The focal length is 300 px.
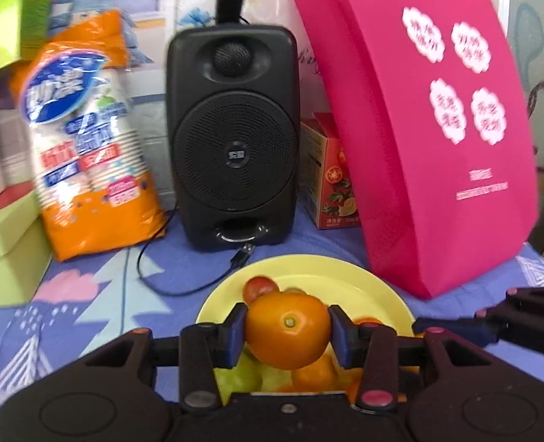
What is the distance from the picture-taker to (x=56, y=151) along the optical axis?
0.833 ft

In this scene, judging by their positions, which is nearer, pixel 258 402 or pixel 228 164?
pixel 258 402

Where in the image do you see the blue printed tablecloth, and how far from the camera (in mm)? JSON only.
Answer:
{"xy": [86, 294], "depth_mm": 260}

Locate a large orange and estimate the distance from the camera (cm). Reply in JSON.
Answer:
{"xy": [287, 335], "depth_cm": 12.0}

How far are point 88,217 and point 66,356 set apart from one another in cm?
14.9

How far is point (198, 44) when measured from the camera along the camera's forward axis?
224mm

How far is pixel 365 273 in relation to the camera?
27.1cm

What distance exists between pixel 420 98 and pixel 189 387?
293 mm

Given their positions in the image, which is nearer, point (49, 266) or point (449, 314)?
point (449, 314)

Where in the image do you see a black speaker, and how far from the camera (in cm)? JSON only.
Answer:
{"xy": [236, 141], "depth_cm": 26.7}

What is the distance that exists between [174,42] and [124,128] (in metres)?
0.114

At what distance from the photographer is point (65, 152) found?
0.853ft

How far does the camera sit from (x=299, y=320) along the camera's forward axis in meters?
0.124

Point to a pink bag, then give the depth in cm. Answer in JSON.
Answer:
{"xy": [430, 132], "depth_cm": 24.9}

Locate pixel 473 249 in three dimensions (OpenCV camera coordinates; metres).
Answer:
(0.218, 0.029, 0.275)

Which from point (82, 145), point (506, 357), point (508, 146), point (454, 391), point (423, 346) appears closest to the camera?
point (454, 391)

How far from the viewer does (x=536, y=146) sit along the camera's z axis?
57.7 centimetres

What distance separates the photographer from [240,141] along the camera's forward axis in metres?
0.268

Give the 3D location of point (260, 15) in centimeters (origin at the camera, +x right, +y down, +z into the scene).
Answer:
(-1.7, -25.8, 31.6)

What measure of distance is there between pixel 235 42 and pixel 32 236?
294mm

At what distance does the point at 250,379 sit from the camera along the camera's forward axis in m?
0.179
